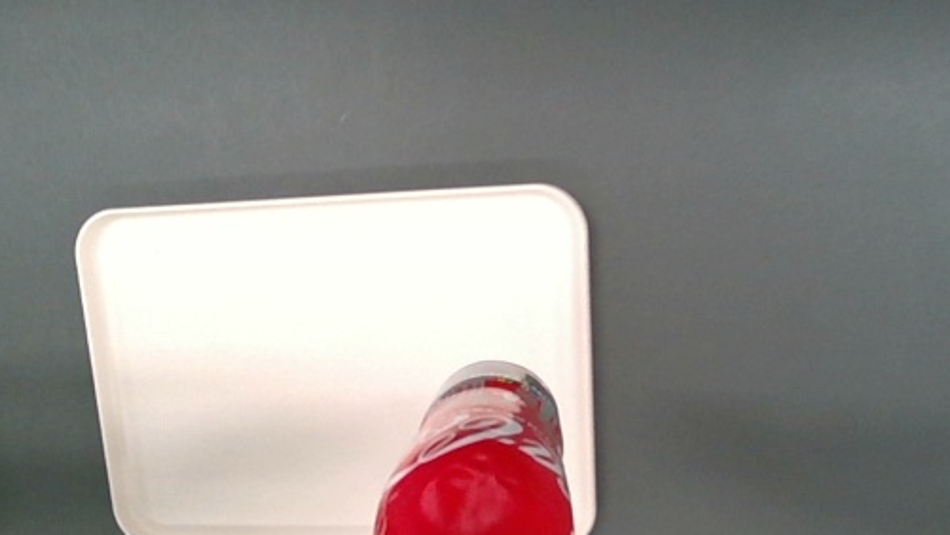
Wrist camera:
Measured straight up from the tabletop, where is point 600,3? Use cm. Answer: Its height is 0.0cm.
